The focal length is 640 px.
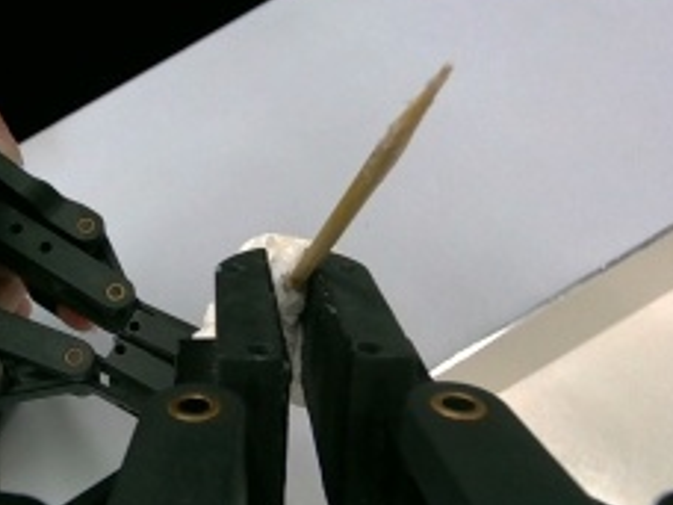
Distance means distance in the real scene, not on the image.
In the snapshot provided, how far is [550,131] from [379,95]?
92 mm

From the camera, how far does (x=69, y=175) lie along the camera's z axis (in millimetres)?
391

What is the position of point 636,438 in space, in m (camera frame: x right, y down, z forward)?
(0.080, 0.050, 0.188)

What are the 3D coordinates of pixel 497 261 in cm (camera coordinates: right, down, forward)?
(5.7, 0.3, 24.5)

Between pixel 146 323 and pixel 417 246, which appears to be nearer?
pixel 146 323

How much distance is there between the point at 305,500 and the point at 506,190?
143mm

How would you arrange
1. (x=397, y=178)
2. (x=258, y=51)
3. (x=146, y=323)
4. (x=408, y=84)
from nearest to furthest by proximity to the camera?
(x=146, y=323) < (x=397, y=178) < (x=408, y=84) < (x=258, y=51)

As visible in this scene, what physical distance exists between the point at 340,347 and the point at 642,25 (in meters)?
0.282

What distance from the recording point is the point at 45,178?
0.399m

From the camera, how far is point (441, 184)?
11.08 inches

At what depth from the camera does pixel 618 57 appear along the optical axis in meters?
0.300

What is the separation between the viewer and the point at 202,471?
61mm

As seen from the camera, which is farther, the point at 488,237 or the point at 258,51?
the point at 258,51

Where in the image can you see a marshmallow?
(284, 270)

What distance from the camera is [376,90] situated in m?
0.345

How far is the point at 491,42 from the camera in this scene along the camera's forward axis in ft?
1.115

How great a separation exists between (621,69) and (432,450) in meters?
0.270

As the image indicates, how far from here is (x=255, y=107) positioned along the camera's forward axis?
0.373 m
